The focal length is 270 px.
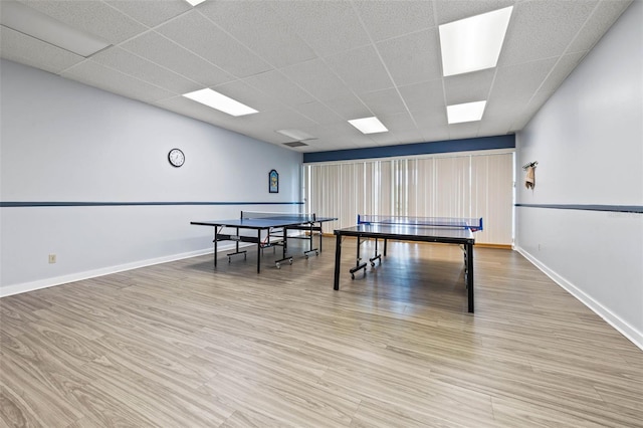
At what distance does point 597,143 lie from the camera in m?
2.54

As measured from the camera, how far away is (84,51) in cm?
286

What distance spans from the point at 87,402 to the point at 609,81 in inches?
174

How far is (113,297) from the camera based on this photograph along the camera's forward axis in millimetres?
2904

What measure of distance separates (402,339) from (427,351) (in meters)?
0.21

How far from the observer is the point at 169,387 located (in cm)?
150

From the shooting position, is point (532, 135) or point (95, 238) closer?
point (95, 238)

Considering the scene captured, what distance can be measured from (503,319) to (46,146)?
17.6 feet

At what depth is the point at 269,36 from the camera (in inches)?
100

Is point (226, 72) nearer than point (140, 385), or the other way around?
point (140, 385)

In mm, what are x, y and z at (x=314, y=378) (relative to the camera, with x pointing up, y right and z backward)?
(-965, -38, -1579)

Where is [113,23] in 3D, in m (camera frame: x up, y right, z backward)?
(1.69, -1.85, -2.39)

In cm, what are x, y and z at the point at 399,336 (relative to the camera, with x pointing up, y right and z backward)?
(-95, 60, -208)

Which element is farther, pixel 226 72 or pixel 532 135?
pixel 532 135

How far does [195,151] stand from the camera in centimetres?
520

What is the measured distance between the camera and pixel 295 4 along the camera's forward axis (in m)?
2.14

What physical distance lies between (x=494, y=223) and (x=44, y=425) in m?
7.33

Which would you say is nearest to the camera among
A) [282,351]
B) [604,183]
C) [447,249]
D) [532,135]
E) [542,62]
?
[282,351]

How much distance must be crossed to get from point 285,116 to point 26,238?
3.92 meters

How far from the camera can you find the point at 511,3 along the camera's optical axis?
2.09 m

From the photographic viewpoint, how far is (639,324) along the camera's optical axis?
1921mm

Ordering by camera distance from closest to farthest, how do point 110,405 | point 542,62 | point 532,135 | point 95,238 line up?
point 110,405 < point 542,62 < point 95,238 < point 532,135

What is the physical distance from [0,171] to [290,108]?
3.64 metres
